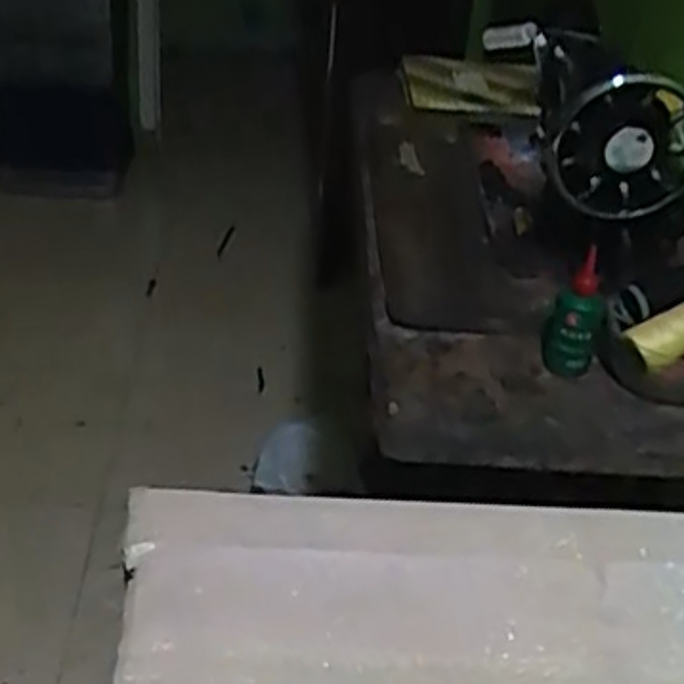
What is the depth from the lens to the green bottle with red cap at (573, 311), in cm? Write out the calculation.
Opposite edges: (595, 245), (558, 376)
Physical size parallel to the image plane: about 11.8 cm
Size in pixels = sqrt((595 - 558)^2 + (376 - 245)^2) = 136 px
Focal length: about 1080 px
Depth = focal length * physical size / size in pixels = 1080 * 11.8 / 136 = 93.7 cm
